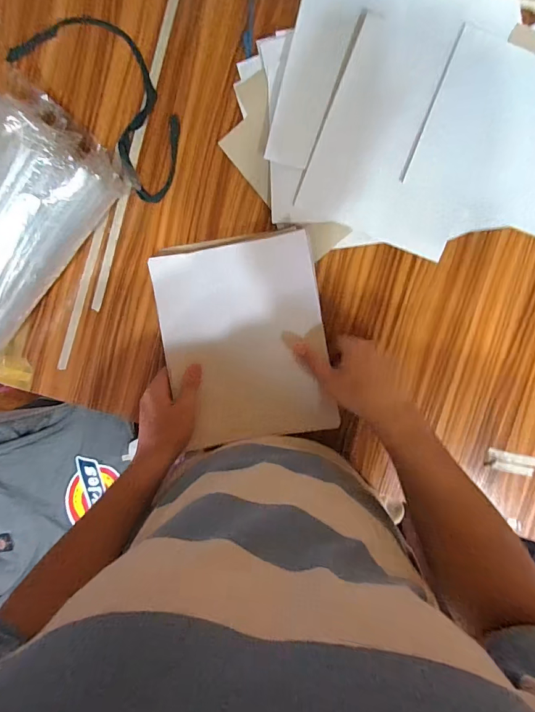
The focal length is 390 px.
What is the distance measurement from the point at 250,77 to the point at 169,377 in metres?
0.404

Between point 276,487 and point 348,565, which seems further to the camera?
point 276,487

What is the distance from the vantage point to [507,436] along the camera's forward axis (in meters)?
0.562

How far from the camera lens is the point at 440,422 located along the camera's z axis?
1.820ft

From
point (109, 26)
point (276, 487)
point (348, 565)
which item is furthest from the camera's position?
point (109, 26)

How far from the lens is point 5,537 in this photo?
773mm

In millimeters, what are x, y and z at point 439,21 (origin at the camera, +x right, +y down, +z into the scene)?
(210, -413, 478)

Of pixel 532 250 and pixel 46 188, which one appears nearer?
pixel 46 188

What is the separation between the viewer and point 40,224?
1.412 feet

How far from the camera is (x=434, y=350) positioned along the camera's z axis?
1.790ft

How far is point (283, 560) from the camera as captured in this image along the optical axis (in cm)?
32.1

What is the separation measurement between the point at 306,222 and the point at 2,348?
0.450m

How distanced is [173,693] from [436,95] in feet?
2.067

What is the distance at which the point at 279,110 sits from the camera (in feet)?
1.602

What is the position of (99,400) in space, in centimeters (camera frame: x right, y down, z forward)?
(-24.1, 6.2, 54.6)

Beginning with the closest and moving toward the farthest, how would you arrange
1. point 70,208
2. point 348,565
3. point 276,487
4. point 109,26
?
point 348,565, point 276,487, point 70,208, point 109,26

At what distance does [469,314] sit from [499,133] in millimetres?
229

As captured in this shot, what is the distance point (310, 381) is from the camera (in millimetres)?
512

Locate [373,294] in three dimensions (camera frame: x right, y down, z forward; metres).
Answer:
(0.142, -0.084, 0.537)

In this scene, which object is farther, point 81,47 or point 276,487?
point 81,47

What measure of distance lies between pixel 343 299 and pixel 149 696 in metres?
0.449

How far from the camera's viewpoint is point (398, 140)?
1.638 ft

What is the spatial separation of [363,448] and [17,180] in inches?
21.27
